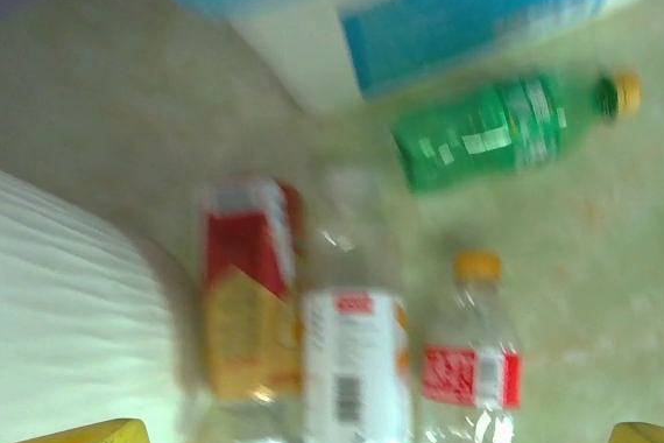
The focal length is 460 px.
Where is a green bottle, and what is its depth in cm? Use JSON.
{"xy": [517, 124], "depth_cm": 28.3}
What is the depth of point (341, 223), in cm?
31.9
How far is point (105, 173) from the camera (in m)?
0.38
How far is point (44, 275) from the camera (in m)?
0.18
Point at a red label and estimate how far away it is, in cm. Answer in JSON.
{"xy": [354, 302], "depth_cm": 27.1}
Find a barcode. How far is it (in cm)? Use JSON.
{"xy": [346, 386], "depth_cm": 26.3}
